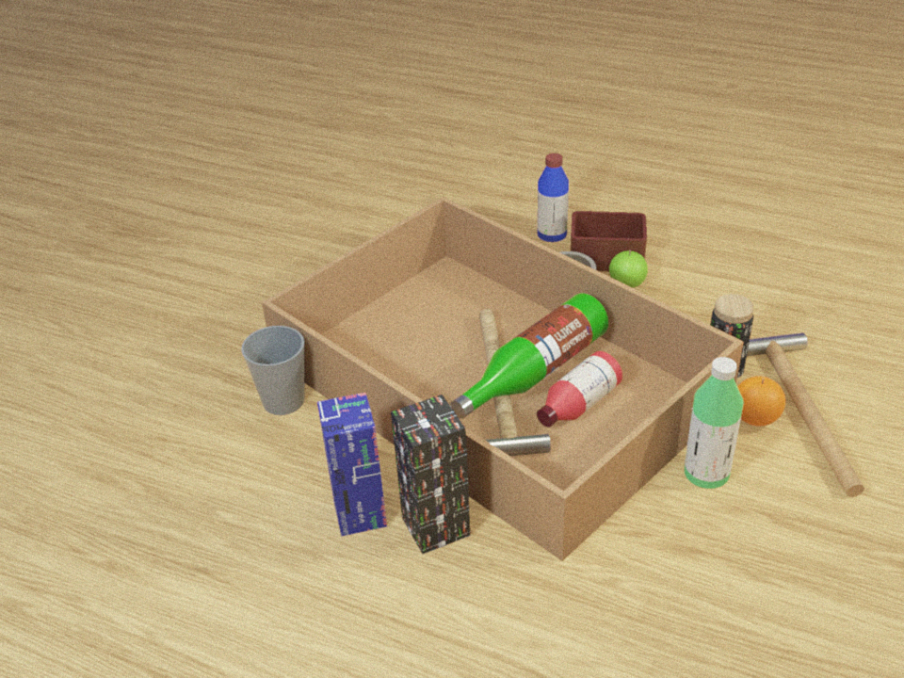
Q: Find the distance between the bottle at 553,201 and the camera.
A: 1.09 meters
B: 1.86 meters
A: B: 1.86 meters
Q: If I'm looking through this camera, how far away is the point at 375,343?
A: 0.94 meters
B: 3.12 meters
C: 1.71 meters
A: C: 1.71 meters
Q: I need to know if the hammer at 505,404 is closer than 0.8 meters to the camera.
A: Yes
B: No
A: B: No
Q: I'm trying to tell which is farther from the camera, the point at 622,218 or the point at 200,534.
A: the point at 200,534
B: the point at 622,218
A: B: the point at 622,218
